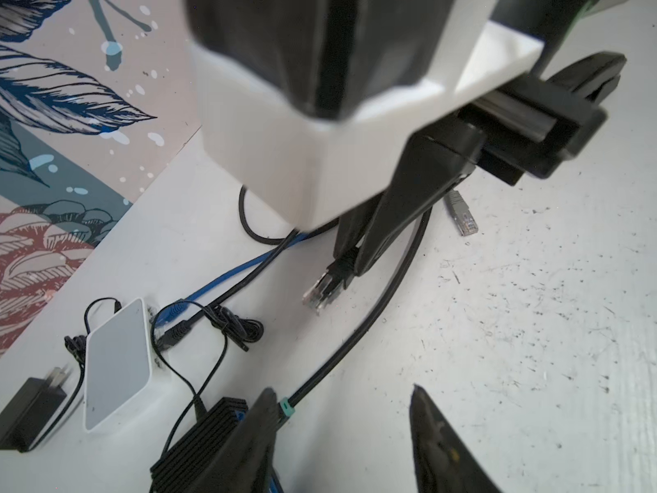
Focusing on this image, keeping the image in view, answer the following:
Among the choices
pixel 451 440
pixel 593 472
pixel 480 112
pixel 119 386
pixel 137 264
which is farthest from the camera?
pixel 137 264

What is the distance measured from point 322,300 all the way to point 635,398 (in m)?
0.188

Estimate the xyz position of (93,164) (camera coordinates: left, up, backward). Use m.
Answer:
(0.374, 0.123, -0.454)

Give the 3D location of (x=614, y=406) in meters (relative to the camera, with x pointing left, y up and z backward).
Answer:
(-0.164, -0.086, -0.154)

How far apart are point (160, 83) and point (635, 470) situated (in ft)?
2.317

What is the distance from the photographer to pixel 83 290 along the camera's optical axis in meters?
0.391

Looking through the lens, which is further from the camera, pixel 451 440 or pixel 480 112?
pixel 480 112

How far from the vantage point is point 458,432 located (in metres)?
0.173

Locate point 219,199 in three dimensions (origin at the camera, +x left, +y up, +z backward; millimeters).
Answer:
(150, 62, -391)

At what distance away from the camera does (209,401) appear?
0.799ft

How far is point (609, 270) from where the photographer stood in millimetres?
186

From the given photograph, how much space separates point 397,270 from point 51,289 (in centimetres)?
52.1

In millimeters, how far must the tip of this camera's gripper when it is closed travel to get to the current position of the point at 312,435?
133

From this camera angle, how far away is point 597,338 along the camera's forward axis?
171 mm

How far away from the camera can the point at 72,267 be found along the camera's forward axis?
1.490 ft

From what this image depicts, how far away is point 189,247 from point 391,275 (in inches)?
10.28

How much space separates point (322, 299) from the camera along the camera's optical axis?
0.139m

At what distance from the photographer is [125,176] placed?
1.610 ft

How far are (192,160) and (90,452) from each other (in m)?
0.377

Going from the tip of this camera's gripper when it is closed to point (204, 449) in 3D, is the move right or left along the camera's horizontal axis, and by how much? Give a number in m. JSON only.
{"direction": "left", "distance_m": 0.089}

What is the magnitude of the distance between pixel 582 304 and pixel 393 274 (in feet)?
0.433

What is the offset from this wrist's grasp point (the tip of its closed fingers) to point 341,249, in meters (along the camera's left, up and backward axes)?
(-0.004, 0.048, -0.051)

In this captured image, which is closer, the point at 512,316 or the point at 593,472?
the point at 593,472

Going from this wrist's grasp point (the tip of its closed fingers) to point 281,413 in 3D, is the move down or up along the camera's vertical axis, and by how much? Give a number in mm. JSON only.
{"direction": "down", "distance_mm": 64}

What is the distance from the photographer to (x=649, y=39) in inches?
10.71

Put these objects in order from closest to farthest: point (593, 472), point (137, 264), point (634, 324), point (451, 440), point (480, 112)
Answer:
point (451, 440)
point (480, 112)
point (593, 472)
point (634, 324)
point (137, 264)
